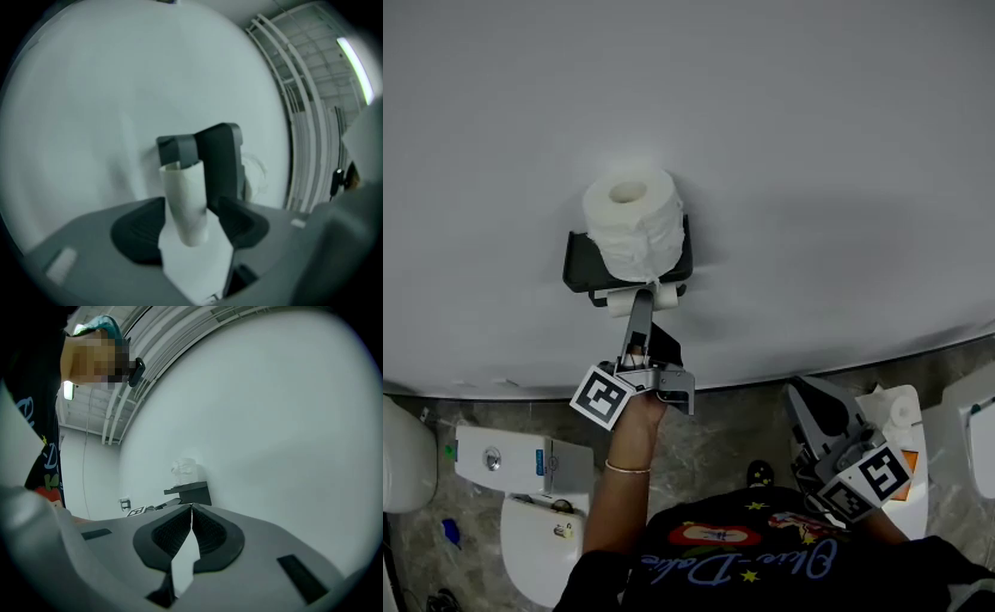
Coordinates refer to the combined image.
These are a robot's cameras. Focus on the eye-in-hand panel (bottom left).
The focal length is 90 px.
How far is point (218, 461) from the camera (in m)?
0.338
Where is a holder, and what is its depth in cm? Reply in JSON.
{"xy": [193, 492], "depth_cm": 37.9}
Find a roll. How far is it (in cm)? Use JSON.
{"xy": [184, 467], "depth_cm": 33.0}
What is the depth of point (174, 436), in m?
0.544
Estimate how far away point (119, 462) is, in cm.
179.1
